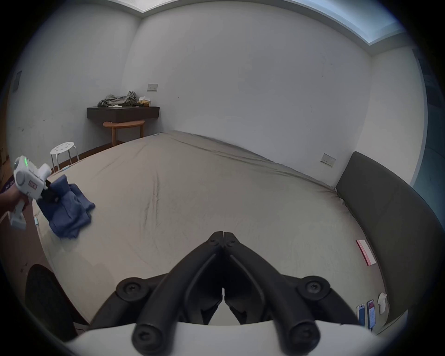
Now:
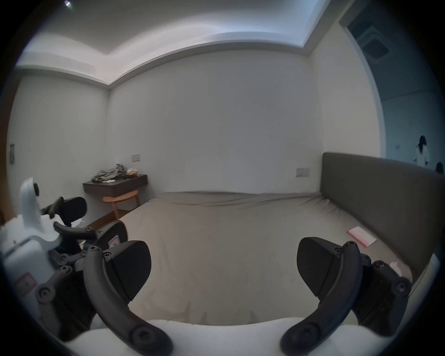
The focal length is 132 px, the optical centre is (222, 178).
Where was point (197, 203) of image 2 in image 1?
[209, 149]
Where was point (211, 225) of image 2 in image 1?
[222, 178]
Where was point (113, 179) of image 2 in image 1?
[121, 104]
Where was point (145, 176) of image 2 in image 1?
[158, 108]
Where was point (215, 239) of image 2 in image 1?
[226, 196]
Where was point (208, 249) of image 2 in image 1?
[214, 206]
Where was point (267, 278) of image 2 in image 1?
[283, 266]
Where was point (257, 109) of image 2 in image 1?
[306, 76]
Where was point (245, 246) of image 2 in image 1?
[261, 215]
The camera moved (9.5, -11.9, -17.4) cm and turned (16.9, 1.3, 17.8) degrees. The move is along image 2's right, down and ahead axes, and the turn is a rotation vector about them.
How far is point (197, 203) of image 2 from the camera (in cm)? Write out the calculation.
Same point in image 1: (209, 149)
Lens distortion: small
With the camera's turn undone = (209, 149) rotated by (-16.9, -1.3, -17.8) degrees = (204, 194)
Parallax in y = 194 - 203 = -9 px, too small to triangulate
Depth by eye ≈ 128.6 cm
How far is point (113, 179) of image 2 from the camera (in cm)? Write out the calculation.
Same point in image 1: (121, 104)
Lens distortion: too large to triangulate
Depth by eye ≈ 138.5 cm
